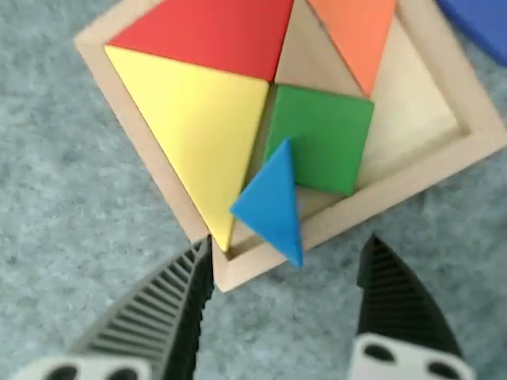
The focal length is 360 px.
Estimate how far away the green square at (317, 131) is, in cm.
12.5
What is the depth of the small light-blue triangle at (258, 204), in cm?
13.3
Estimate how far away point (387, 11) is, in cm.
11.8
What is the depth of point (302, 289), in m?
0.145
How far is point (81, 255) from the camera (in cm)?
15.9
